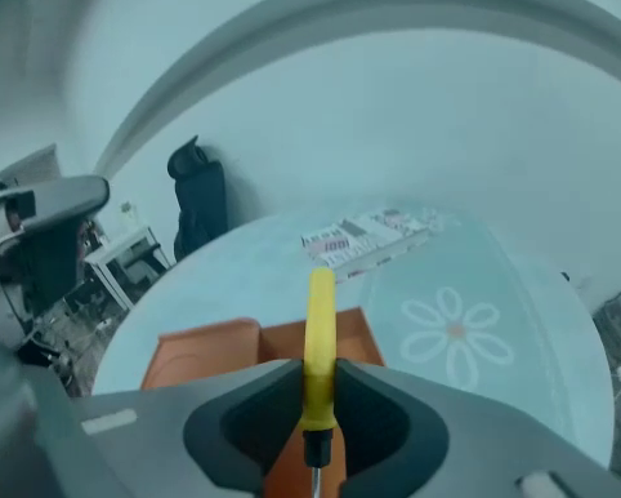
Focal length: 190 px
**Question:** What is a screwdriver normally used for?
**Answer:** It is used for turning screws to tighten or loosen them.

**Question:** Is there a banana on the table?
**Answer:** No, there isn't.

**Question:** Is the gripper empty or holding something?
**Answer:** Holding something.

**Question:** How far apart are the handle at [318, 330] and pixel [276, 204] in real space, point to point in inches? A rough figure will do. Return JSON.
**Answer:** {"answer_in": 34}

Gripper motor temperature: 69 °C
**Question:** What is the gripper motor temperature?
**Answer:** The gripper motor temperature is 69 °C.

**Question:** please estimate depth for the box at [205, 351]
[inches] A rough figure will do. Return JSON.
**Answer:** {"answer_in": 7}

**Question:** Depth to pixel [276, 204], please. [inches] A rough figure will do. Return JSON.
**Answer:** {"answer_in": 36}

